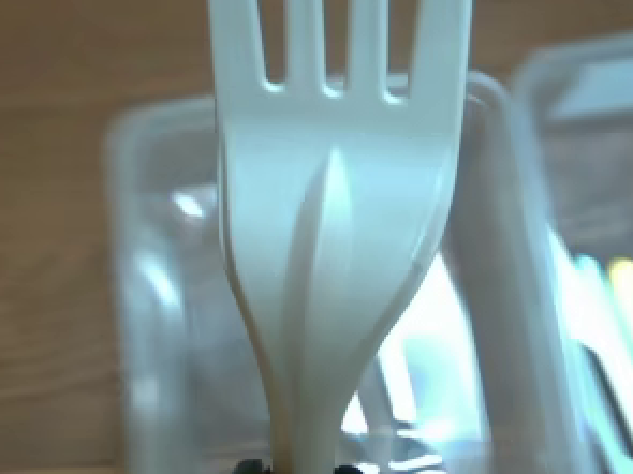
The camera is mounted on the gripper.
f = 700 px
depth of the point at column 531, row 393 ... 15.7 inches
the point at column 93, row 346 camera distance ... 15.5 inches
straight-line distance the point at column 548, row 181 to the point at column 93, row 346 ... 11.2 inches
